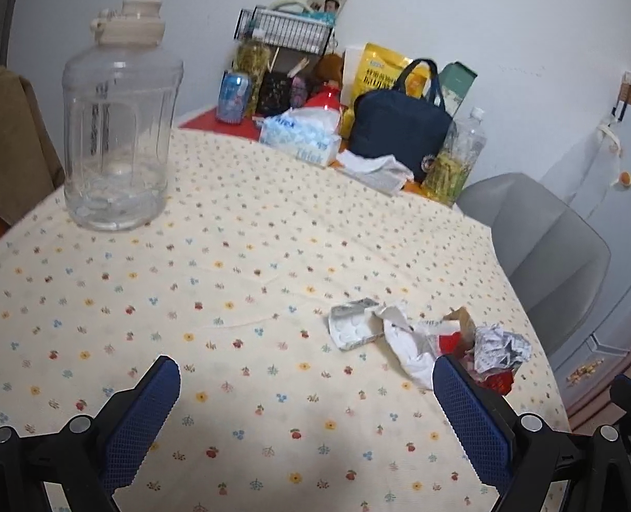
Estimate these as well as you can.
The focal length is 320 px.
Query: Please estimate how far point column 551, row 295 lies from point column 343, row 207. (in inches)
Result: 22
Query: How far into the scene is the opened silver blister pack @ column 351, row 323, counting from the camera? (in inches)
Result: 11
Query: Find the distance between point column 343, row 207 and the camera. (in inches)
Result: 18
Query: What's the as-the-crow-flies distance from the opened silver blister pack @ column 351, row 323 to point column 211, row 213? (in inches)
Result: 8
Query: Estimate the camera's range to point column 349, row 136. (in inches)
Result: 30
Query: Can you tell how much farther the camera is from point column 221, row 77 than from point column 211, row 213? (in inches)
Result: 21
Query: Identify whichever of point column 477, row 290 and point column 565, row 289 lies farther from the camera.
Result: point column 565, row 289
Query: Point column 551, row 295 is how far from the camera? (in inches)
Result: 23
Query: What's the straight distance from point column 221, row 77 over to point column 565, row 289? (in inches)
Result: 45
